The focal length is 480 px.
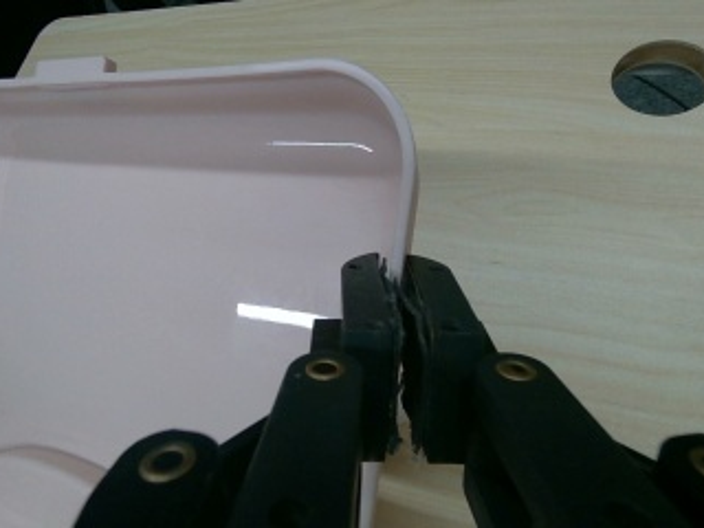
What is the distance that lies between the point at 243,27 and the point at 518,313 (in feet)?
1.02

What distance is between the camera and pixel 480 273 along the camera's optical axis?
9.99 inches

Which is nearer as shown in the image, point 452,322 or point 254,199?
point 452,322

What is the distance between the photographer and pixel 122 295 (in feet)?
0.60

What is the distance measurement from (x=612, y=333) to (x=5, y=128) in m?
0.29

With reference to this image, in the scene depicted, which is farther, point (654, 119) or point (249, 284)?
point (654, 119)

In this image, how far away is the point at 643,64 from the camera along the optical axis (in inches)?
10.92

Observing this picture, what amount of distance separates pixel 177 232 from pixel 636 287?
0.21 m

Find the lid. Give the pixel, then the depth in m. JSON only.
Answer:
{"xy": [157, 276], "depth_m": 0.181}

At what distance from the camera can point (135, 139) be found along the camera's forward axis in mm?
188

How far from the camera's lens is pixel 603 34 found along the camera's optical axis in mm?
280

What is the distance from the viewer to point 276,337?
16.4 cm

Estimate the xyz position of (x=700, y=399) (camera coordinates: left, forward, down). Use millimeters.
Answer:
(-150, 206, 58)

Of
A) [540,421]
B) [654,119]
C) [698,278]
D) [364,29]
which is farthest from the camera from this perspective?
[364,29]

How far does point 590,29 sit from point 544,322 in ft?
0.60

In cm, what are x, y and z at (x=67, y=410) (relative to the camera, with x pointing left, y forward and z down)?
(10.9, 18.1, 5.6)

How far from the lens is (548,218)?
252 mm

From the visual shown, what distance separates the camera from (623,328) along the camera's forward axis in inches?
8.80
